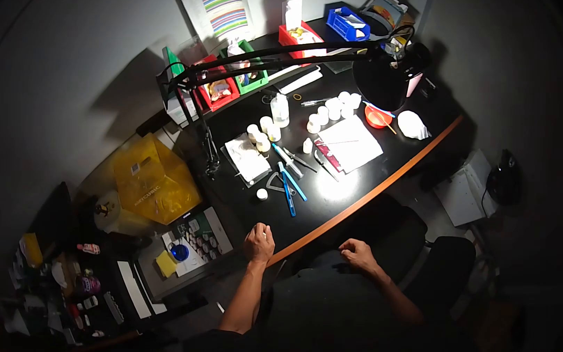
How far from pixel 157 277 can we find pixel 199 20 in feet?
3.420

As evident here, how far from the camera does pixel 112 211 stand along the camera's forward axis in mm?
625

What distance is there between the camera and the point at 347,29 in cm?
67.3

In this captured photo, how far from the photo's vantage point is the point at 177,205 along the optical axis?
82.6cm

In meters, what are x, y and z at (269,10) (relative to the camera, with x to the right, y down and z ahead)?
(-0.030, -0.613, 0.613)

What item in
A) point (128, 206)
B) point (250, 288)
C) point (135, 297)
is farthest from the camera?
point (135, 297)

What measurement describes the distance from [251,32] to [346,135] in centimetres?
51.7

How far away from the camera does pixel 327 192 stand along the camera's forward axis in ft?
2.243

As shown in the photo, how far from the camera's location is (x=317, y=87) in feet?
2.833

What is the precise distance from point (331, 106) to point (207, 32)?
516 mm

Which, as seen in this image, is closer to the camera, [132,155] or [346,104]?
[132,155]

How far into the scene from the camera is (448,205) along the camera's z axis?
1.205 meters

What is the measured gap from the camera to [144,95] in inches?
23.16

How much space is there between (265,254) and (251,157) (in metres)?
0.337

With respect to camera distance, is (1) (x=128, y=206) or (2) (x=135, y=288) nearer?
(1) (x=128, y=206)

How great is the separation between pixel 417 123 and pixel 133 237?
128.9cm

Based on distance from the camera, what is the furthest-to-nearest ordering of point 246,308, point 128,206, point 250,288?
1. point 128,206
2. point 250,288
3. point 246,308

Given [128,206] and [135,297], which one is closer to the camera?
[128,206]

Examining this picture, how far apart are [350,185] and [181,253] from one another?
0.726m

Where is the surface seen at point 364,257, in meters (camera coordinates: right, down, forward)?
(0.215, 0.205, 0.491)

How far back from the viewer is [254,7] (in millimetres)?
556

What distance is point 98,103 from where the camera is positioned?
1.646 feet

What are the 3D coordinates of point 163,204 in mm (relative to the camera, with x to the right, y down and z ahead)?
(-519, 122, 836)
